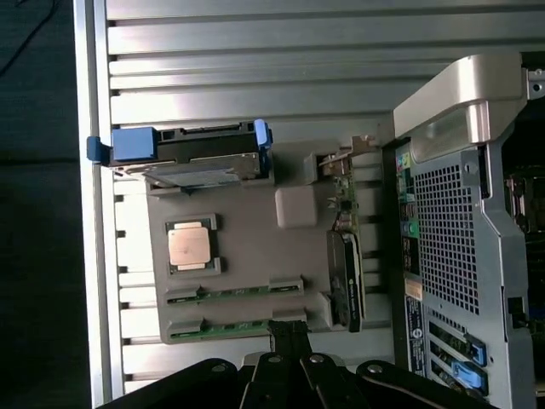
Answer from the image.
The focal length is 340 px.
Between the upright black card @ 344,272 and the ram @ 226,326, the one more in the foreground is the upright black card.
